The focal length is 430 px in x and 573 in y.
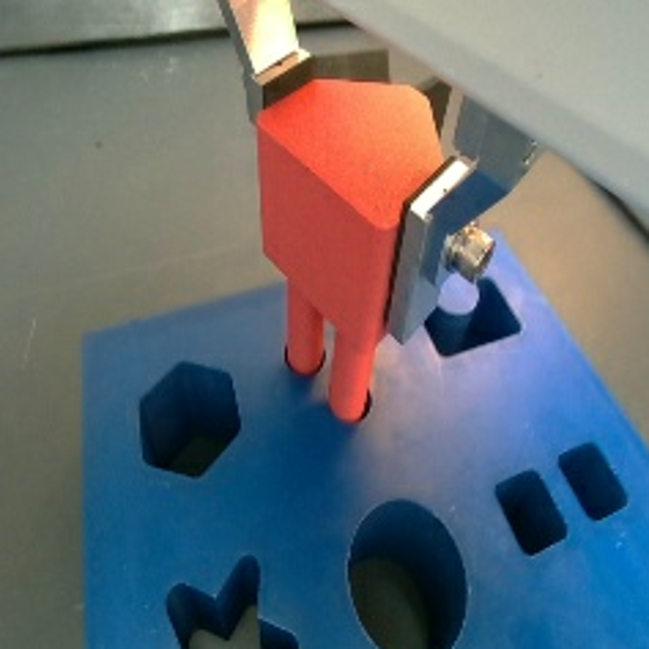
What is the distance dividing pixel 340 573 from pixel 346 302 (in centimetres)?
7.4

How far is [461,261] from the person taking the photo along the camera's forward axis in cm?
11.1

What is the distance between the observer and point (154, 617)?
0.139 meters

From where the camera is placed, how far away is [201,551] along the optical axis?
0.151 metres

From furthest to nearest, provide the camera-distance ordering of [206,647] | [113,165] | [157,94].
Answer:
1. [157,94]
2. [113,165]
3. [206,647]

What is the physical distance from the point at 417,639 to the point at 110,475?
0.457 feet

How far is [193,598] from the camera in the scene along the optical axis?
0.154 m

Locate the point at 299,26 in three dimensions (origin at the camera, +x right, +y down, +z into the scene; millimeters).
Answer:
(-28, -252, 483)

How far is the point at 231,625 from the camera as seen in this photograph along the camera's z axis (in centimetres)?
17.4

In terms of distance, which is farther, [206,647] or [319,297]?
[206,647]

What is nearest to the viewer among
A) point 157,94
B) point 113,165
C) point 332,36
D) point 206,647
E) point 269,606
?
point 269,606

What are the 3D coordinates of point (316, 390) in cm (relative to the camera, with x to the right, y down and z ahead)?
(-0.4, 2.2, 18.9)

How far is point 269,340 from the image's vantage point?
200mm

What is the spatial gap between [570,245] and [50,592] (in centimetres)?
37.2

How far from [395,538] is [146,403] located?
0.385 feet

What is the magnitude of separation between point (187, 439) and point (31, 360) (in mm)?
106

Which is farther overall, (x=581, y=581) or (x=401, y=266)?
(x=581, y=581)

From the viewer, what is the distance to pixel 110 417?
0.174 meters

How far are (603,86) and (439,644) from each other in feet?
0.550

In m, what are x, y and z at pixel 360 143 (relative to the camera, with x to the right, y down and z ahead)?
(0.011, -0.040, 0.128)

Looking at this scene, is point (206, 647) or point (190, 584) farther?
point (206, 647)

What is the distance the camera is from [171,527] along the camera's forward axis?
0.155 metres

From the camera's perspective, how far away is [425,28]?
3.12 inches
